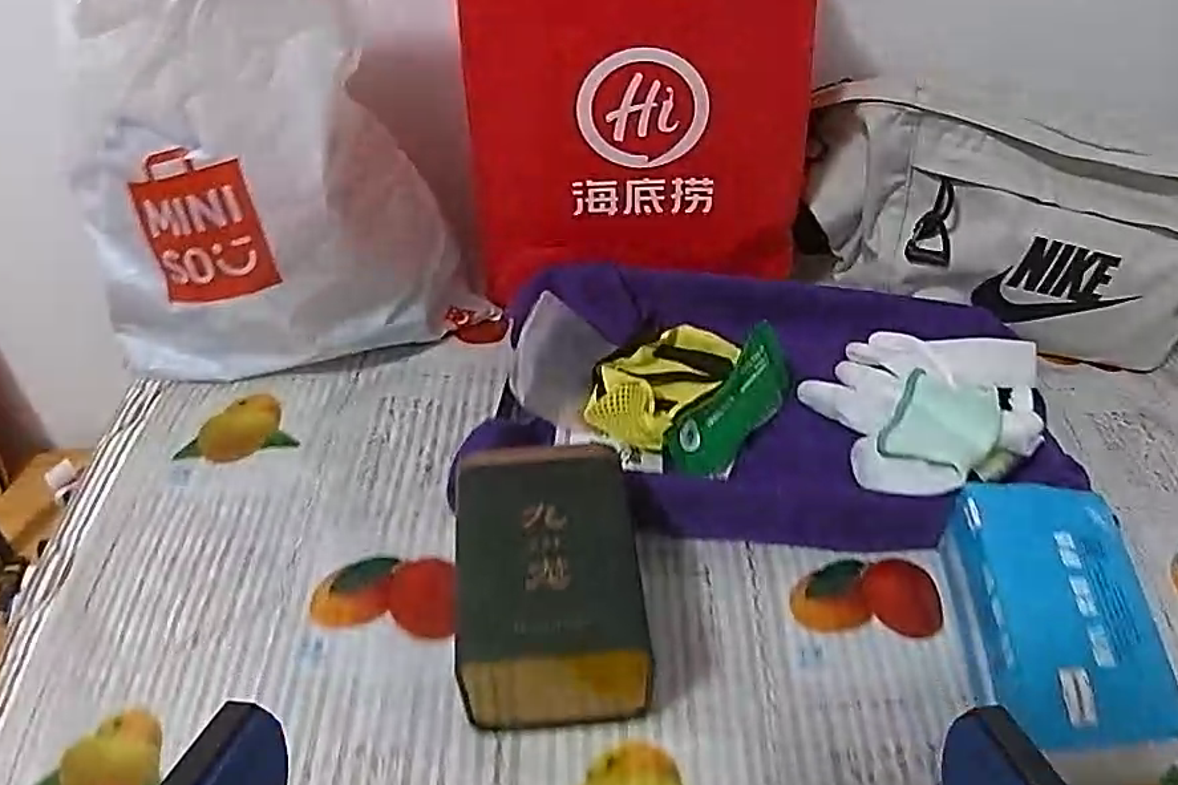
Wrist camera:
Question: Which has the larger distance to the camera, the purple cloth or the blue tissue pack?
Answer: The purple cloth.

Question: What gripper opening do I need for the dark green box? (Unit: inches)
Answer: About 3.0 inches.

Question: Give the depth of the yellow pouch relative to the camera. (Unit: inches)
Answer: About 18.9 inches.

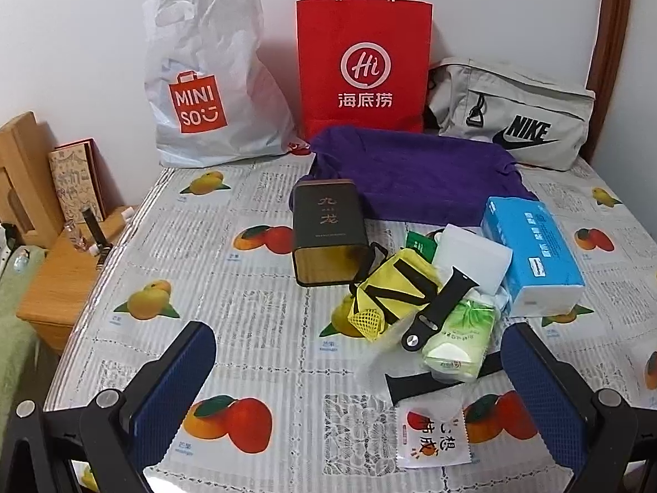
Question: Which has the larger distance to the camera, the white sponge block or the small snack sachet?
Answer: The white sponge block.

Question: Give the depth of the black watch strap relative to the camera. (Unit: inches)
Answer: About 12.3 inches.

